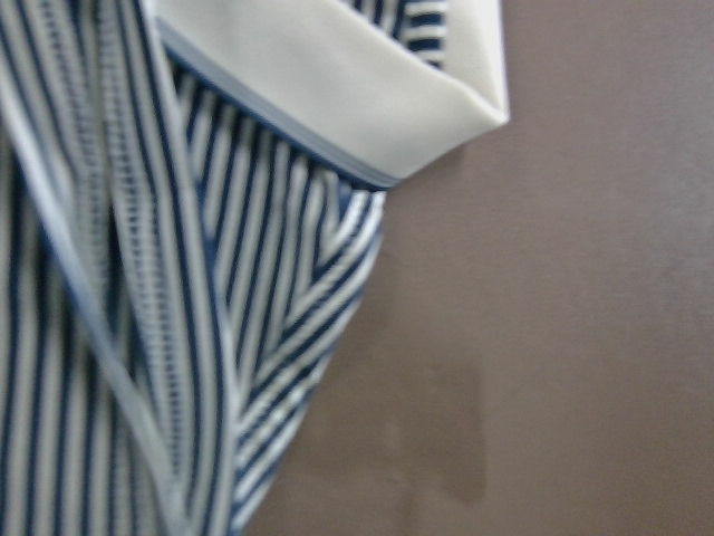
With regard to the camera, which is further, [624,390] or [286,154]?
[624,390]

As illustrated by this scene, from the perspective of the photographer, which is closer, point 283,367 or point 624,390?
point 283,367

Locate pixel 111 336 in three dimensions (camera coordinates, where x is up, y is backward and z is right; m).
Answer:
(-0.020, -0.147, -0.070)

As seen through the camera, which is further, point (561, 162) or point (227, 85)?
point (561, 162)

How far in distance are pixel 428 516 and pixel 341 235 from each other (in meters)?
0.099

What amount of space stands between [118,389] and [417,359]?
0.091m

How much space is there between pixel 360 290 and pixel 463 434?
0.202ft

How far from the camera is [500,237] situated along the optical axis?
17.7 centimetres

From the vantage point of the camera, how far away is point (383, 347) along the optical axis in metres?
0.167

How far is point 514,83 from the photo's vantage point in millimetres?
176

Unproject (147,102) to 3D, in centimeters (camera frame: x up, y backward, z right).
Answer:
(4.6, -14.4, -5.9)

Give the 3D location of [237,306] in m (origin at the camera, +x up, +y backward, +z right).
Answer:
(-0.012, -0.153, -0.036)

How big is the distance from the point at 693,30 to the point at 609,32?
0.125 feet

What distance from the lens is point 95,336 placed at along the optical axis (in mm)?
144

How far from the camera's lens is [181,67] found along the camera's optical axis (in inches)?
5.72

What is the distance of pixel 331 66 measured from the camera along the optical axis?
0.491 feet

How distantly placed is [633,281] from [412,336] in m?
0.088

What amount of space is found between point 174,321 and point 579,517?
0.158 metres

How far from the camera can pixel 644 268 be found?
0.626ft

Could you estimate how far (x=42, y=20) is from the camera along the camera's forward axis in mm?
136

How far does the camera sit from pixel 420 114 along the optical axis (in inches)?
6.17
